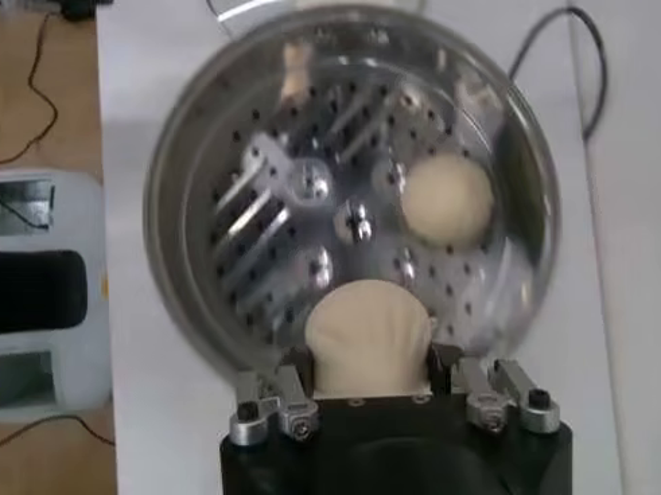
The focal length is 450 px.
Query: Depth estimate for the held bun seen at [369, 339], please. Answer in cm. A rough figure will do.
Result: about 23cm
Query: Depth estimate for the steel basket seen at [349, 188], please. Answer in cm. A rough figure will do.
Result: about 38cm
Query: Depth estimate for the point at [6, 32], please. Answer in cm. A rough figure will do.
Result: about 129cm
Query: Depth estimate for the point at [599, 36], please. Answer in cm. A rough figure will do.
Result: about 55cm
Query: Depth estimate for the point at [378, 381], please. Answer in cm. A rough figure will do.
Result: about 22cm
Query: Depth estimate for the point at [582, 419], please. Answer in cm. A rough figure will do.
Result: about 53cm
